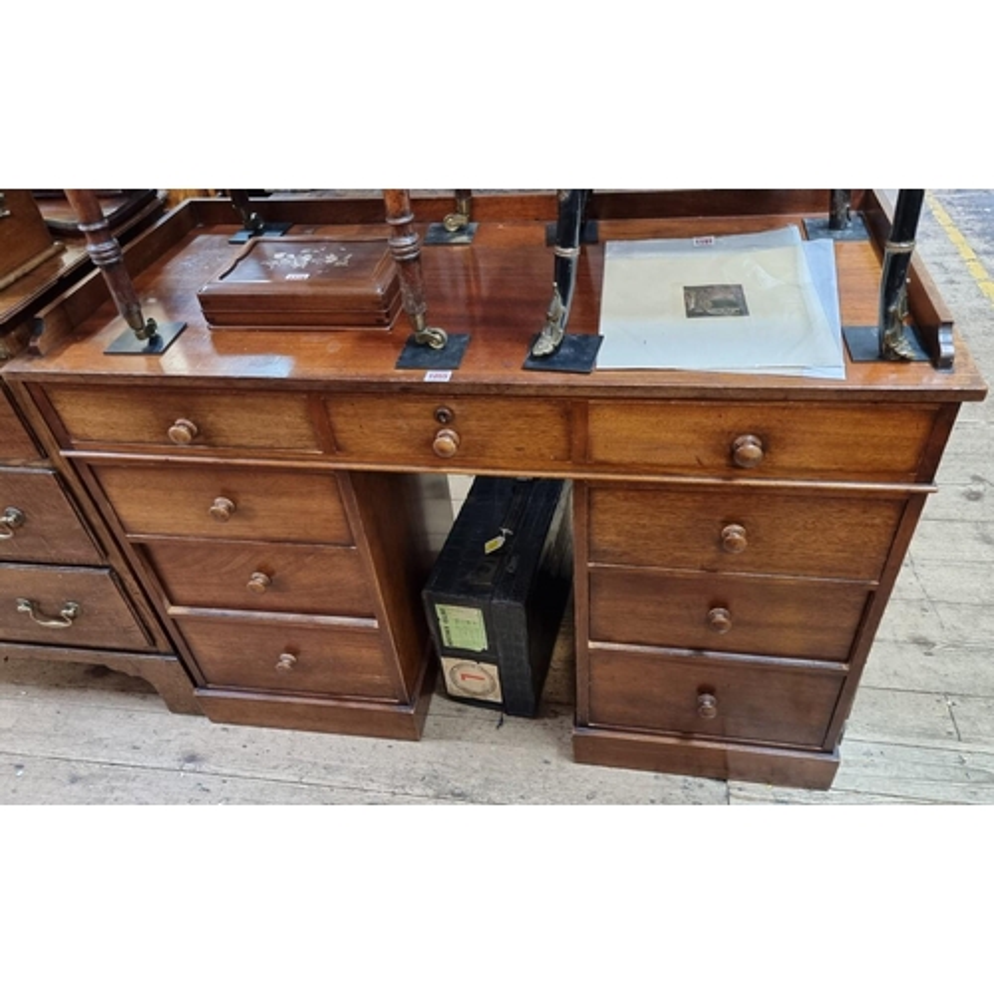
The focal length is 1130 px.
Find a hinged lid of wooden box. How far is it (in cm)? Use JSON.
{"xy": [305, 287], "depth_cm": 162.2}
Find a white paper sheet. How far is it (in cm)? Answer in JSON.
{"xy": [754, 299], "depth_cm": 158.0}
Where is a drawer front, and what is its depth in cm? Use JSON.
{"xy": [764, 438], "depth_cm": 150.0}
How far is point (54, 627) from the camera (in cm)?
206.5
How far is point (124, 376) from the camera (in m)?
1.59
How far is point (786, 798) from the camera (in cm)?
193.8
